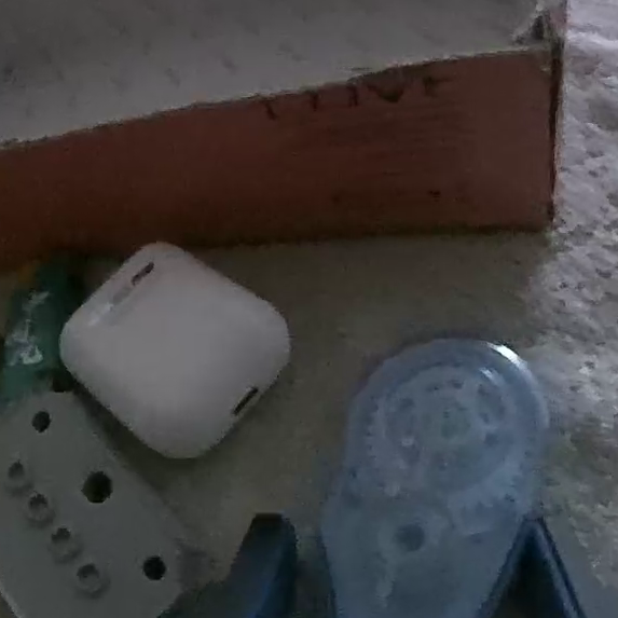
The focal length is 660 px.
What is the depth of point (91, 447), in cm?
13.4
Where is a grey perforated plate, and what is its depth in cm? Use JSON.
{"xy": [67, 545], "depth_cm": 12.3}
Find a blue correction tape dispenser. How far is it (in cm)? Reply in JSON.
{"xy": [428, 502], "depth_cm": 11.3}
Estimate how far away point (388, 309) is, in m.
0.16
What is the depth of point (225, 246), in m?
0.18
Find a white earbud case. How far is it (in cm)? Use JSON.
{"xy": [175, 348], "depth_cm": 13.9}
